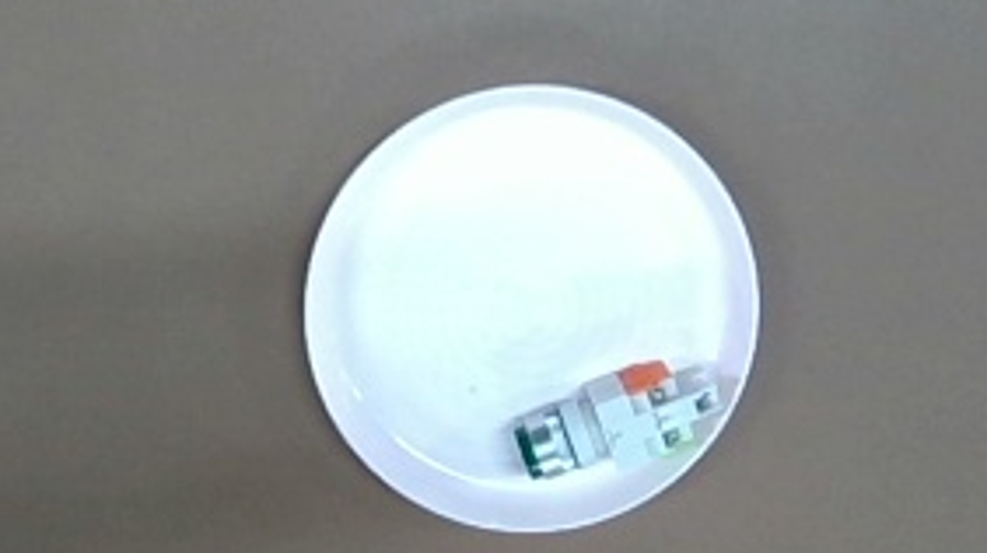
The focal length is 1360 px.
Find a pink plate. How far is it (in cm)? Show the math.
Position in the image: (474, 260)
Edges: (306, 309), (761, 309)
Span in pixels = 761 - 306 = 455 px
Physical span ~ 18.6 cm
Distance = focal length * physical span / span in pixels = 1360 * 18.6 / 455 = 55.6 cm
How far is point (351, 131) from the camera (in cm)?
55.3
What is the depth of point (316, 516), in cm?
58.7
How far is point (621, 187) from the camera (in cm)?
55.4
